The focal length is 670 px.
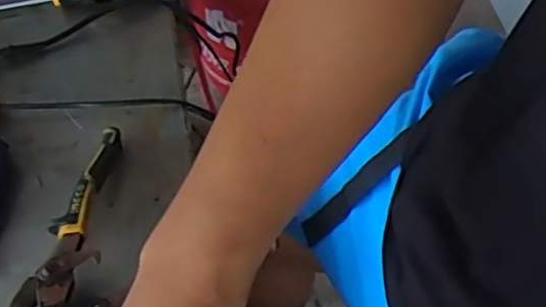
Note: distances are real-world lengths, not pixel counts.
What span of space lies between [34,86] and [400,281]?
0.37 meters

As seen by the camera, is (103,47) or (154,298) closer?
(154,298)

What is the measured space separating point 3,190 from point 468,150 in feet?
1.16

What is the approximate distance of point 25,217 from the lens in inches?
20.80

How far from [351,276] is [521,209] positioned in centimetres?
21.5

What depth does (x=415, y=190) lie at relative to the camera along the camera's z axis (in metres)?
0.45

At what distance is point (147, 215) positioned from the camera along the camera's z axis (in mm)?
534

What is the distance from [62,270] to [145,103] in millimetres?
180

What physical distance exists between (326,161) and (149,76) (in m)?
0.33

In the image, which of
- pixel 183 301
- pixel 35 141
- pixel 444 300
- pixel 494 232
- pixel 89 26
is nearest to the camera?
pixel 183 301

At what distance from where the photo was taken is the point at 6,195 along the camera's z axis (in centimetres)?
53.5

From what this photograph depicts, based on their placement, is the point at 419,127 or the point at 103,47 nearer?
the point at 419,127

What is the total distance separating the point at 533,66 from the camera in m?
0.33

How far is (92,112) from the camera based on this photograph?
0.59 meters

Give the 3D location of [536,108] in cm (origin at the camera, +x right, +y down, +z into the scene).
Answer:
(12.4, -2.1, 32.2)

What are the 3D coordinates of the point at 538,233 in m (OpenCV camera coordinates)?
(0.132, 0.040, 0.341)

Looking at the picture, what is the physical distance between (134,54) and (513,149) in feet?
1.35

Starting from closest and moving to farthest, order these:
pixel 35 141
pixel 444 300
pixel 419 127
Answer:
pixel 444 300 → pixel 419 127 → pixel 35 141

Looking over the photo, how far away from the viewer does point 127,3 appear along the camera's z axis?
65.7 centimetres

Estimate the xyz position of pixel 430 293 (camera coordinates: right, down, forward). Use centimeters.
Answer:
(9.9, 8.8, 43.1)

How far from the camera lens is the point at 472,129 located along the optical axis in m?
0.39

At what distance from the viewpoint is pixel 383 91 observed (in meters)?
0.34

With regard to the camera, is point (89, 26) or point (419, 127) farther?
point (89, 26)
